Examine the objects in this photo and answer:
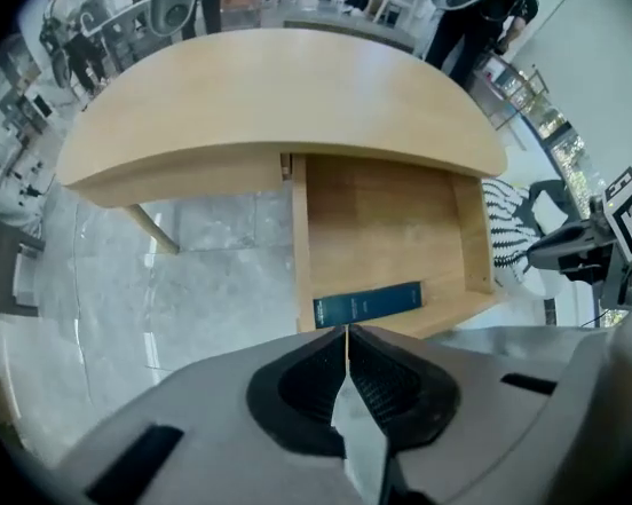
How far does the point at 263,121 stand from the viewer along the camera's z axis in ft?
0.470

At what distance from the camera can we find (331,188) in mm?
247

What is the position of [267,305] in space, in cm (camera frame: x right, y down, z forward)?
(-15.1, 16.3, 52.8)

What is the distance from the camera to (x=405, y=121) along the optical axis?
16.7cm

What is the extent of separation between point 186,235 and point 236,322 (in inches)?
13.67

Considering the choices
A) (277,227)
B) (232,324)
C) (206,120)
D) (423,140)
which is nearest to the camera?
(206,120)

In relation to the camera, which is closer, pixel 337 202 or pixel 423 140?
pixel 423 140

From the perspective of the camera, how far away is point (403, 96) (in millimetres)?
183

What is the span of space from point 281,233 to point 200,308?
358 millimetres

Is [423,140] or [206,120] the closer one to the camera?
[206,120]

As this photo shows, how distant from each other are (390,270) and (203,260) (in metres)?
0.568

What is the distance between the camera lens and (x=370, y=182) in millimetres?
256

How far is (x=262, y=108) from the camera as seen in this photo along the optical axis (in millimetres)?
147

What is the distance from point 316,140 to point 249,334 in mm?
547

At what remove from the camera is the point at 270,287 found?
542 millimetres

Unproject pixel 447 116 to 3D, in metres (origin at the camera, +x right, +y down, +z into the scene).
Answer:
(0.213, -0.230, 0.190)

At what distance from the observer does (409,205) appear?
10.39 inches

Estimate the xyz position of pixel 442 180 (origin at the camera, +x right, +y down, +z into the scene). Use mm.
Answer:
(252, -145, 276)

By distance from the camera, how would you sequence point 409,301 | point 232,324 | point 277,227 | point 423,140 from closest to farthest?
point 423,140
point 409,301
point 232,324
point 277,227

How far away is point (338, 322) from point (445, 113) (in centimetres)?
37.5

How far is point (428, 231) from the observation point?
267 mm

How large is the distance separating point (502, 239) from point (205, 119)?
1007mm

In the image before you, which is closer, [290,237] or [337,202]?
[337,202]
